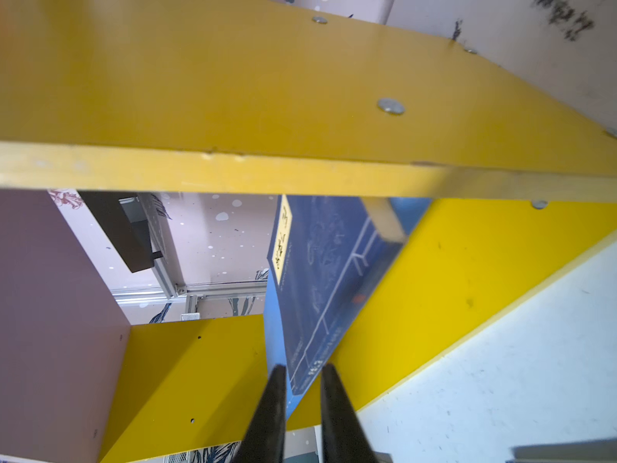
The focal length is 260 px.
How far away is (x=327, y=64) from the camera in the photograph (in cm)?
12.2

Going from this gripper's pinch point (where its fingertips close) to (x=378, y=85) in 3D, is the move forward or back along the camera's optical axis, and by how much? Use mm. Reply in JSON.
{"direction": "forward", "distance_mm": 20}

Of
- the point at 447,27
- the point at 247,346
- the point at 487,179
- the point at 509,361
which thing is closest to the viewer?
the point at 487,179

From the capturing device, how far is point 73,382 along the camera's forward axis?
319 mm

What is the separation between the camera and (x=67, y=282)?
0.306m

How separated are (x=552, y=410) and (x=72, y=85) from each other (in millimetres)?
286

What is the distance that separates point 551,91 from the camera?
17.0 cm

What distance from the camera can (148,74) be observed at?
0.081 meters

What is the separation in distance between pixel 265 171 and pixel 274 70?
57 mm

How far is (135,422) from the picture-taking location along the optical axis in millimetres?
410

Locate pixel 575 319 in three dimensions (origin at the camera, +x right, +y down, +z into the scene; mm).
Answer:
(161, 50, 161)

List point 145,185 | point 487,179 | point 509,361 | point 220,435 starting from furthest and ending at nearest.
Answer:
point 220,435 → point 509,361 → point 487,179 → point 145,185

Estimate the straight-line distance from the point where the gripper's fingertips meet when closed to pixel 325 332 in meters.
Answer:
0.038

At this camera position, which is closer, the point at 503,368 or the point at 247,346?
the point at 503,368

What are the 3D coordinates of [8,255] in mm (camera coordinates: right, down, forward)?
(-270, 20, 228)

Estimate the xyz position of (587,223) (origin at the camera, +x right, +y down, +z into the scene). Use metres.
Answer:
(0.152, -0.004, 0.145)

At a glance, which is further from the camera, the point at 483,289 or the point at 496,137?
the point at 483,289

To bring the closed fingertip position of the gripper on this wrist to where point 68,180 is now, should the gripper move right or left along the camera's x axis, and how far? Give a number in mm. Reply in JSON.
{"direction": "left", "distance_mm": 54}

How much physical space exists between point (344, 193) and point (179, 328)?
54.1cm

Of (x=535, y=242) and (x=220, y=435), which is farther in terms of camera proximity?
(x=220, y=435)

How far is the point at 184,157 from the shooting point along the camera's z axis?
0.202 ft

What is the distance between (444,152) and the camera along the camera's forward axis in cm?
8.6

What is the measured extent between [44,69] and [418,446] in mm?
405

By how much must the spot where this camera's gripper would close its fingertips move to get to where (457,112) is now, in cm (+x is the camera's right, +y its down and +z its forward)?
(6.7, -9.7, 1.8)

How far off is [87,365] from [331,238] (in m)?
0.420

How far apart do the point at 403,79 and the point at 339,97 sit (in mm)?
53

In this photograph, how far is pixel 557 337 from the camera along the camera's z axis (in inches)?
6.69
